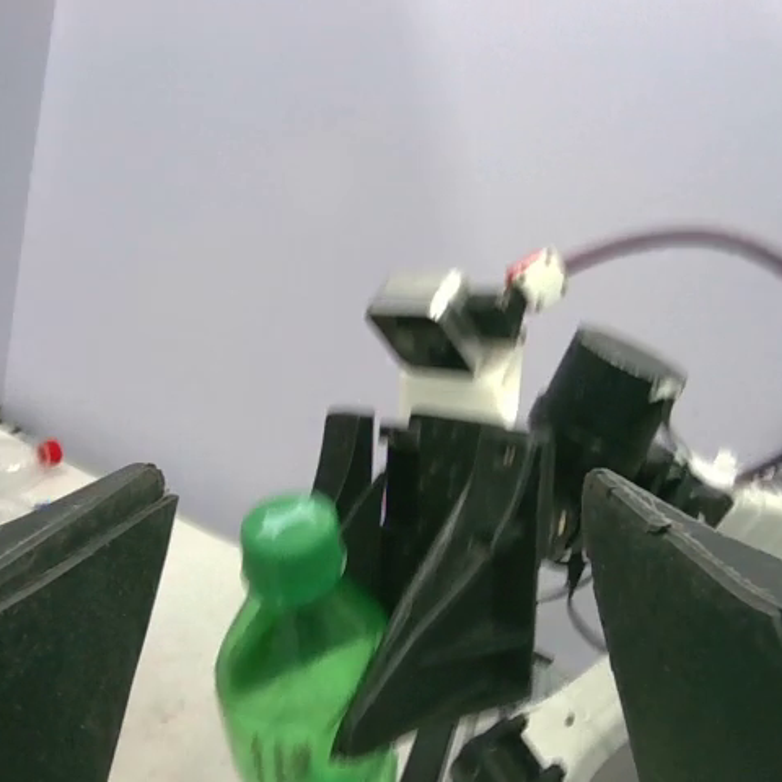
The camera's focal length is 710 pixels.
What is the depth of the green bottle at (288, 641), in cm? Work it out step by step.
True size ≈ 5.5 cm
Edge pixels: (220, 646), (382, 635)
Size in the image = √((382 - 220)² + (646 - 635)²) = 162 px
Depth = focal length · true size / size in the image = 710 · 5.5 / 162 = 24.1 cm
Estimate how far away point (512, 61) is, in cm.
71.7
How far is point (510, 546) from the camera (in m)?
0.256
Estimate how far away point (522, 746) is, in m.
0.541
